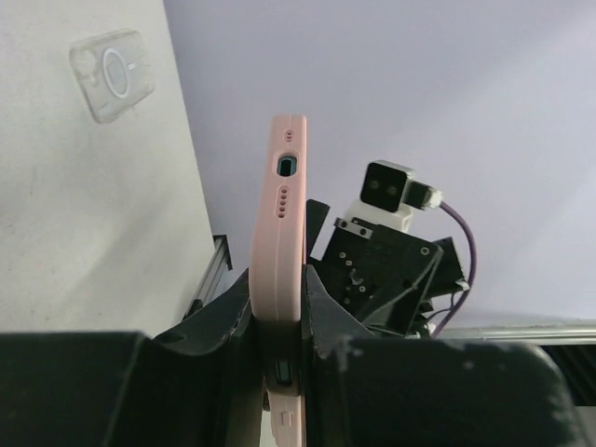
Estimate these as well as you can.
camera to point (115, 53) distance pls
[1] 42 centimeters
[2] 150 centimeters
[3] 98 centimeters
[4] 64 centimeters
1
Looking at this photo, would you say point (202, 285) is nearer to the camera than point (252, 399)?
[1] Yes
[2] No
2
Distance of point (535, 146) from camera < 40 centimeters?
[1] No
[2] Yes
1
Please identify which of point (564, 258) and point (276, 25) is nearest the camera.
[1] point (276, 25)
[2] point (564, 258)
1
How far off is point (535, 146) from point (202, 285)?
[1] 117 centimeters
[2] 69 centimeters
2
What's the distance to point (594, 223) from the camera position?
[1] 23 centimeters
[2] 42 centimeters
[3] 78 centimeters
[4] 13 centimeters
3
